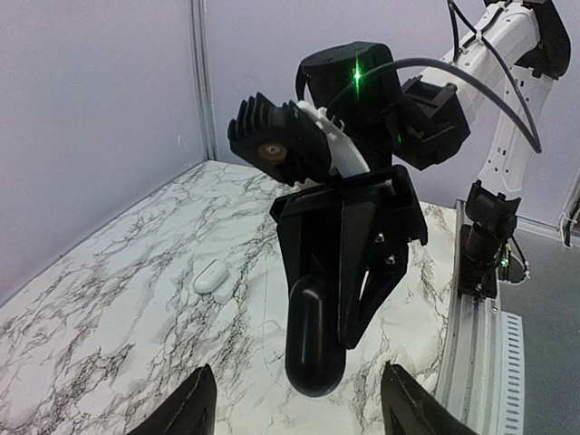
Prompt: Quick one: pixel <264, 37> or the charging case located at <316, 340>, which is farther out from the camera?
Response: pixel <264, 37>

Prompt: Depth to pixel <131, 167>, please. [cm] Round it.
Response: 68

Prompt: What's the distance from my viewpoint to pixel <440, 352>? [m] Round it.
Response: 0.35

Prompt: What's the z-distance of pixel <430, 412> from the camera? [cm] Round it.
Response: 6

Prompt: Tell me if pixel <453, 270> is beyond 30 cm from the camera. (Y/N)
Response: Y

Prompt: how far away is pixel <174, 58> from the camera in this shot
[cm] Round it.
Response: 70

